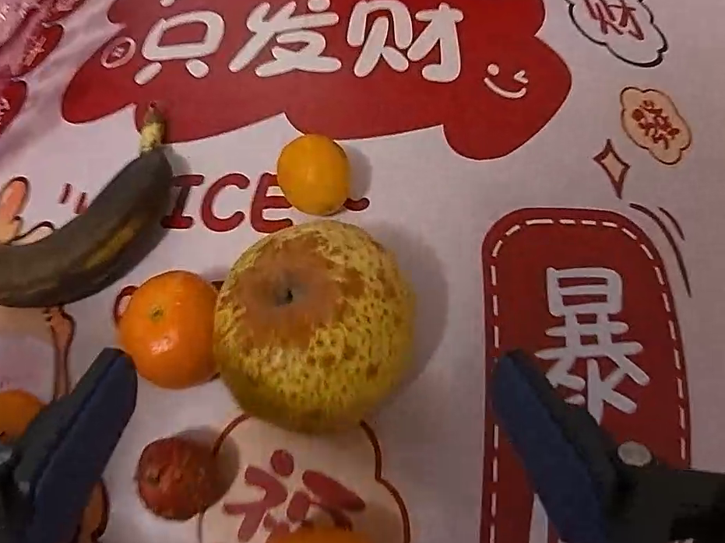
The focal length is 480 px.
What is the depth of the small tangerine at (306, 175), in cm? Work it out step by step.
Real size ≈ 3.2 cm
Edge pixels: (276, 175), (350, 175)
Size in the image = 350 - 276 = 74 px
Distance from the camera = focal length · real size / size in the image = 480 · 3.2 / 74 = 20.8 cm
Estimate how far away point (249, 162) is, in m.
0.23
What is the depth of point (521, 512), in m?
0.14
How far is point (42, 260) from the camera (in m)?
0.19
